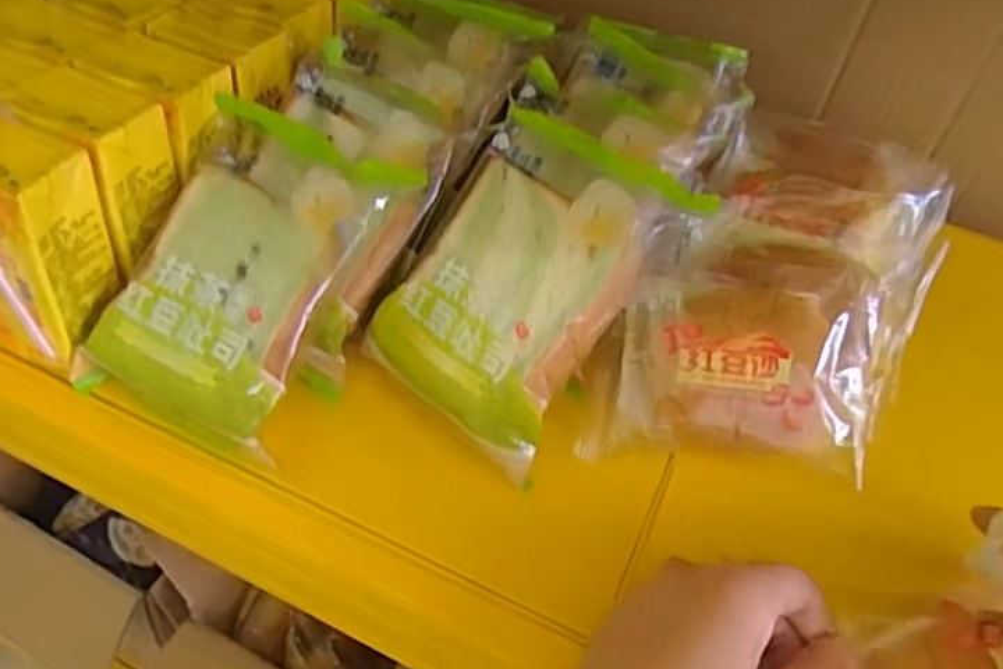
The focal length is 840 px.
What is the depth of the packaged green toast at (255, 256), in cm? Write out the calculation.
Edges: (322, 133), (165, 422)
True size ≈ 15.1 cm
Size in the image = sqrt((322 - 165)^2 + (422 - 133)^2) = 329 px
Depth = focal length * true size / size in the image = 840 * 15.1 / 329 = 38.6 cm
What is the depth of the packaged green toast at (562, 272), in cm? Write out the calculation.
Edges: (621, 152), (438, 412)
True size ≈ 14.3 cm
Size in the image = sqrt((621 - 438)^2 + (412 - 152)^2) = 318 px
Depth = focal length * true size / size in the image = 840 * 14.3 / 318 = 37.8 cm
